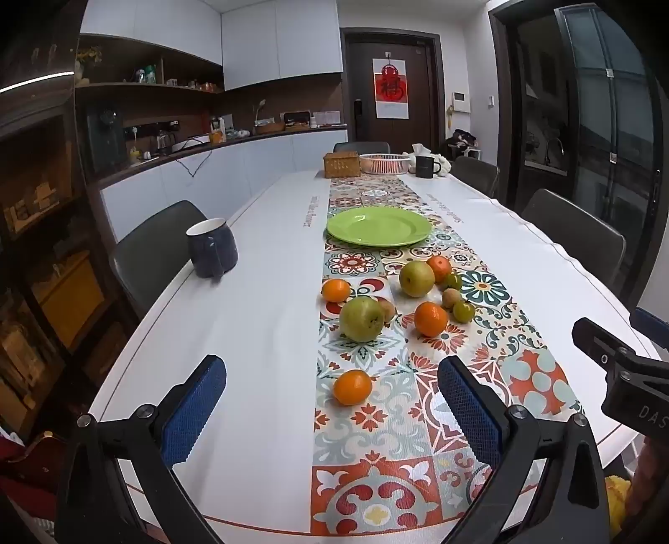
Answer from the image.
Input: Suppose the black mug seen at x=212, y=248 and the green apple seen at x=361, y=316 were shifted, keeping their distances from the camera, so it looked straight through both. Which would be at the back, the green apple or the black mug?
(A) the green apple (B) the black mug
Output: (B)
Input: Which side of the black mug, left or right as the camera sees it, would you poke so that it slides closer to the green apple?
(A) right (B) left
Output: (B)
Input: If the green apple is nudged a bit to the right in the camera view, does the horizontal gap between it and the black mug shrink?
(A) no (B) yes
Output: (A)
